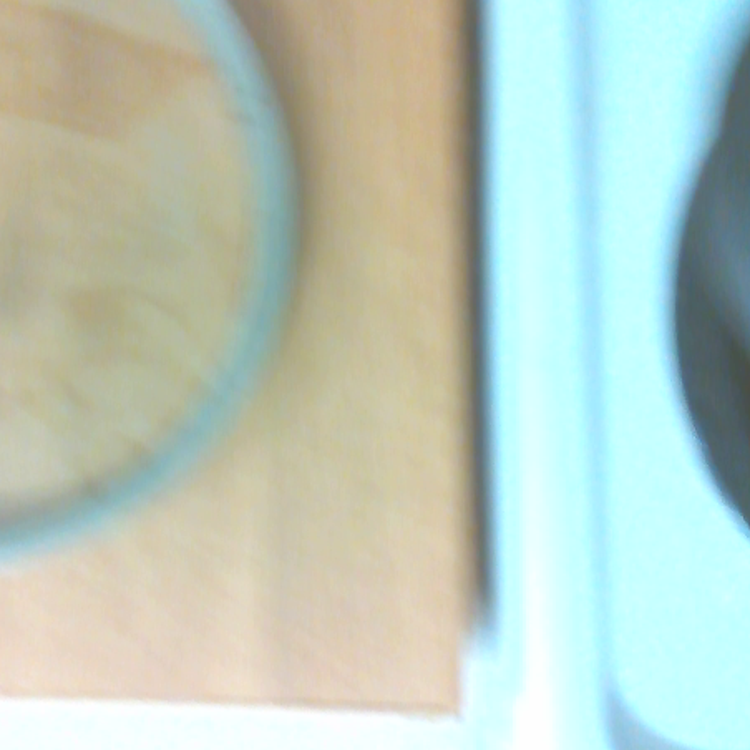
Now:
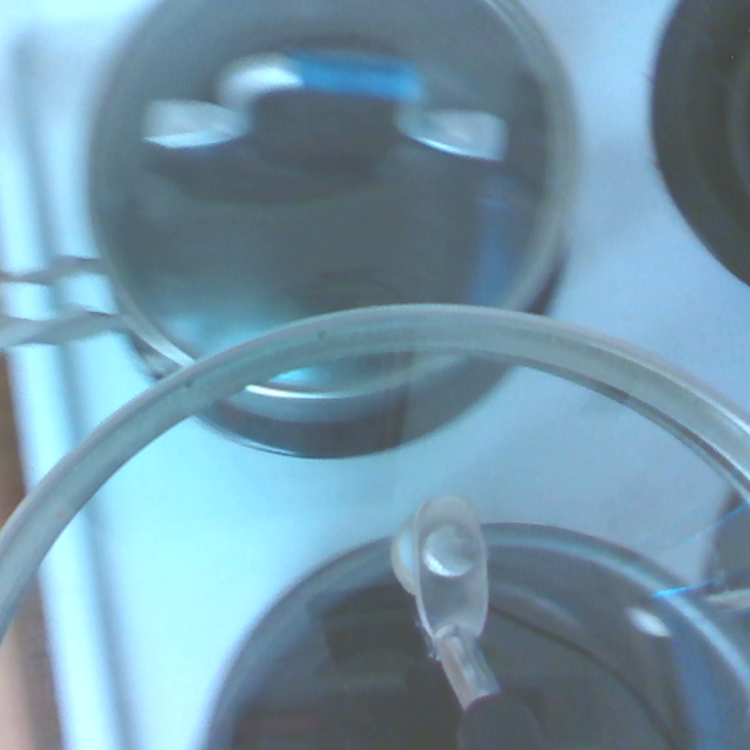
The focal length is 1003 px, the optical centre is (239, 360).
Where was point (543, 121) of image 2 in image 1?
out of view
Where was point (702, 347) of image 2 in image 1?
out of view
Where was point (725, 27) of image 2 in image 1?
out of view
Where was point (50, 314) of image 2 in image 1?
out of view
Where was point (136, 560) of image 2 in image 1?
out of view
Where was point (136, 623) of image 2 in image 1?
[608, 15]
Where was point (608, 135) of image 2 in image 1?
out of view
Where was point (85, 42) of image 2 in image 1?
out of view
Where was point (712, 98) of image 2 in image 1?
out of view
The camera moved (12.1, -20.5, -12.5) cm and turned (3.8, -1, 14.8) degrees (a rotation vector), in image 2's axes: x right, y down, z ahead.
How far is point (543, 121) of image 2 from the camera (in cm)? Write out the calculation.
Same point in image 1: out of view, so can't triangulate
Estimated depth ≈ 35.5 cm
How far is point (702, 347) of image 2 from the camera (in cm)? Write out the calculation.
Same point in image 1: out of view, so can't triangulate
Estimated depth ≈ 41.0 cm
